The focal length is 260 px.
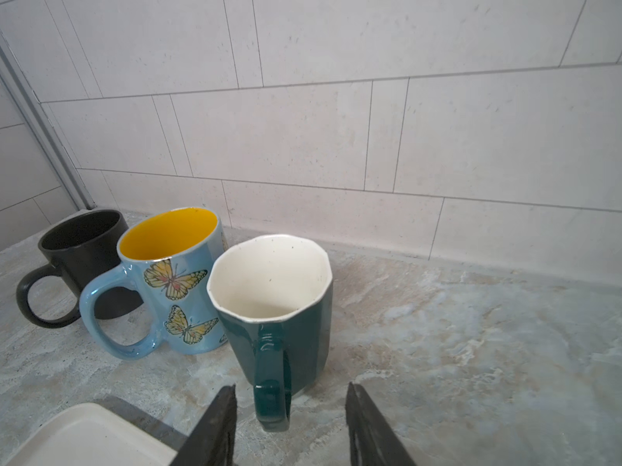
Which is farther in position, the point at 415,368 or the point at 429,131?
the point at 429,131

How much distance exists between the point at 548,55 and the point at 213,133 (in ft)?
1.273

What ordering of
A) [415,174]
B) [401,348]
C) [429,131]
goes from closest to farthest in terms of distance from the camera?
[401,348]
[429,131]
[415,174]

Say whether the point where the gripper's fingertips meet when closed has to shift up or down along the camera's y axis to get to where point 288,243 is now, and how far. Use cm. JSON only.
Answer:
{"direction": "up", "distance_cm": 4.8}

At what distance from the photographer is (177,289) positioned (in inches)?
7.93

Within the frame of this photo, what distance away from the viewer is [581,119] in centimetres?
27.4

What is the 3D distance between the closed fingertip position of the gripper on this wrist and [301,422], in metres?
0.138

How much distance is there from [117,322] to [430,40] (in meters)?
0.440

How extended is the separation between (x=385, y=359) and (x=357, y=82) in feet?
0.919

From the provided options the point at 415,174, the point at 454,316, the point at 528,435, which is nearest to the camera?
the point at 528,435

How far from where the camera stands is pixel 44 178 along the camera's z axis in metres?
0.522

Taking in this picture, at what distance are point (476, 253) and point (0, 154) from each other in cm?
82.7

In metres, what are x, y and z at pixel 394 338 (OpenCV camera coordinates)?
(0.082, 0.099, 0.260)

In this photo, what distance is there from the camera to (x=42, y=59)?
434mm

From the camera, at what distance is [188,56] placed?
0.357 meters

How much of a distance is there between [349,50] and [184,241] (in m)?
0.262

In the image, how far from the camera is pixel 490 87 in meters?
0.282

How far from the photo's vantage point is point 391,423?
199 mm

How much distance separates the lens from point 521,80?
0.273 m

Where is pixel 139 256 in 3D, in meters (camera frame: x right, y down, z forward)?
(-0.155, 0.020, 0.223)

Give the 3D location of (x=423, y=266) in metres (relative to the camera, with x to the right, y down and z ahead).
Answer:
(0.142, 0.041, 0.345)

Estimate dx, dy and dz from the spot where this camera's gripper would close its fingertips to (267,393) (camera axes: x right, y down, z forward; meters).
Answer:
(-0.013, 0.019, 0.035)

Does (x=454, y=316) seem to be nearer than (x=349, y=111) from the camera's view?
Yes

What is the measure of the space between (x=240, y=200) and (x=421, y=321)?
326mm

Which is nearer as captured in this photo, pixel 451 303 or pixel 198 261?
pixel 198 261

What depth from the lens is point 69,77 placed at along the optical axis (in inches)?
17.15

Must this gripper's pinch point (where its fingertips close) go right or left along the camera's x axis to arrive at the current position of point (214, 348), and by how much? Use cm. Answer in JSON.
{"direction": "left", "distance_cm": 8.7}
